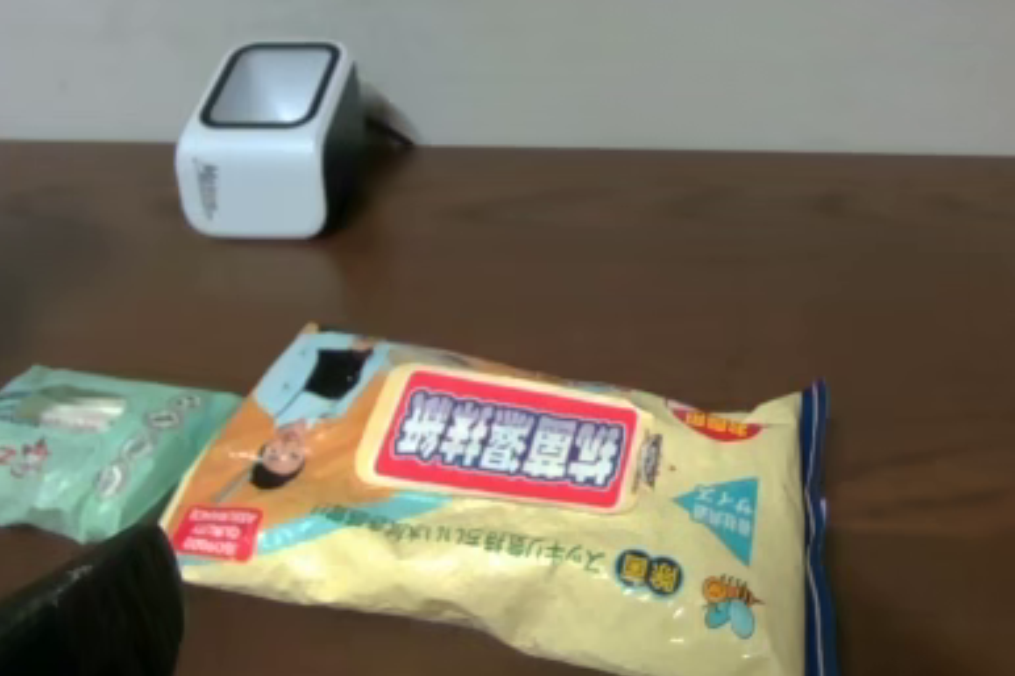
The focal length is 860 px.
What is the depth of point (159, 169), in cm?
59.0
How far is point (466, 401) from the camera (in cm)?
29.2
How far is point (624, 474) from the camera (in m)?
0.27
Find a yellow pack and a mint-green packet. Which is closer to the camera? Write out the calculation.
Yellow pack: pixel (427, 482), depth ~ 27.1 cm
Mint-green packet: pixel (64, 453), depth ~ 30.4 cm
Depths: 27.1 < 30.4
Closer to the camera: yellow pack
